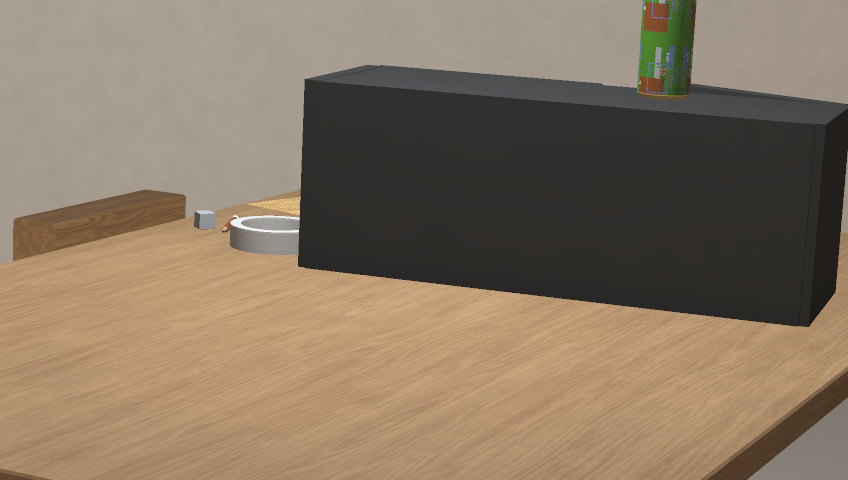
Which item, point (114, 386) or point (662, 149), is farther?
point (662, 149)

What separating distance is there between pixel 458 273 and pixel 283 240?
21.7 centimetres

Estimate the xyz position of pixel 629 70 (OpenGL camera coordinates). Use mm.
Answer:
(526, 434, -5223)

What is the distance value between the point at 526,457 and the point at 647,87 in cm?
66.3

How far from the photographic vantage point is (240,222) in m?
2.19

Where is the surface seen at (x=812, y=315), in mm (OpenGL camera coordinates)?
(370, -72, -1943)

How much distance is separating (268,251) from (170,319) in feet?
1.06

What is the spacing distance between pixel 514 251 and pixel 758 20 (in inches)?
133.47

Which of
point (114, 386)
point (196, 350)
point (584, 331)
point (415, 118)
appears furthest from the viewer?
point (415, 118)

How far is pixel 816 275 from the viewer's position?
76.37 inches

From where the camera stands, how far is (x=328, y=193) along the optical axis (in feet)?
6.77

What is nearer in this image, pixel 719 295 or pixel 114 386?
pixel 114 386

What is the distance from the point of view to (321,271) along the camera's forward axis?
6.800 ft

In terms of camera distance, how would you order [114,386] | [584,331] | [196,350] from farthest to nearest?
[584,331]
[196,350]
[114,386]

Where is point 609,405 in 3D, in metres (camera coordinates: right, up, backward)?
(0.147, -0.131, -1.615)

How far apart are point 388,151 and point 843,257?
22.56 inches

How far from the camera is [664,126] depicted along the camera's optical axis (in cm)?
193.7

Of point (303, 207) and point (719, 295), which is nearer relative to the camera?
point (719, 295)

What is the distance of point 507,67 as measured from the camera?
203.39 inches

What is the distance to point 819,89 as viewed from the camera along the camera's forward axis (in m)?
5.32

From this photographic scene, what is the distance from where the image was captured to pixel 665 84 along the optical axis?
6.639ft

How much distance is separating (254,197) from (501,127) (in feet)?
10.39

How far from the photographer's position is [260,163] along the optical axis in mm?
5103
